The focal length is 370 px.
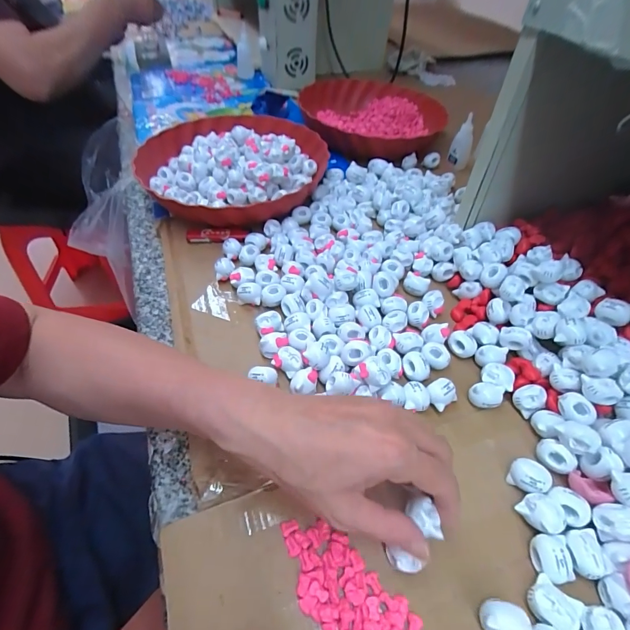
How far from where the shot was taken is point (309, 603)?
0.721 feet

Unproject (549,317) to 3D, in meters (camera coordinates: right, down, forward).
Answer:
(0.199, 0.002, 0.316)

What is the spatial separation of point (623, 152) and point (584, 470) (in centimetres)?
30.1

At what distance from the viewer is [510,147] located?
0.353m

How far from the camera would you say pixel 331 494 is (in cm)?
20.0

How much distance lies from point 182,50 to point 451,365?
99.6cm

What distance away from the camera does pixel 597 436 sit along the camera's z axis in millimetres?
260

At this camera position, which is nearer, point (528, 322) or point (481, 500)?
point (481, 500)

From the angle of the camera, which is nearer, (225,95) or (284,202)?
(284,202)

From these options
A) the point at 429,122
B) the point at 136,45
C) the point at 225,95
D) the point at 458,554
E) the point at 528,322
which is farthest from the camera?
the point at 136,45

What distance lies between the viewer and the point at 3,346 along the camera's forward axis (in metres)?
0.247

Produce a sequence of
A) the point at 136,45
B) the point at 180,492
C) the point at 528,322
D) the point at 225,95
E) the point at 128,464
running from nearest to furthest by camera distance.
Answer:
the point at 180,492
the point at 528,322
the point at 128,464
the point at 225,95
the point at 136,45

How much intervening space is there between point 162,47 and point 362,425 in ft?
3.336

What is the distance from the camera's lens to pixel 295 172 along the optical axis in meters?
0.498

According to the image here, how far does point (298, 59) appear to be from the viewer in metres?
0.698

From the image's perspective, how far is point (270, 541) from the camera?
25.0 cm

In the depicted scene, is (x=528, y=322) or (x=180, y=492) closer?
(x=180, y=492)

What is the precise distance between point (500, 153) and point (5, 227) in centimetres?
103.5

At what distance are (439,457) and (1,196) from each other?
1.055 m

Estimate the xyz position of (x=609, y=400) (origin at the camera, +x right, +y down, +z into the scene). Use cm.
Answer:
(21.7, 6.3, 27.4)

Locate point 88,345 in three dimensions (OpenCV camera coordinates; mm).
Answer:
(-161, 22, 265)

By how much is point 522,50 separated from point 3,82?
78.4cm

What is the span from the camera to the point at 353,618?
215 mm
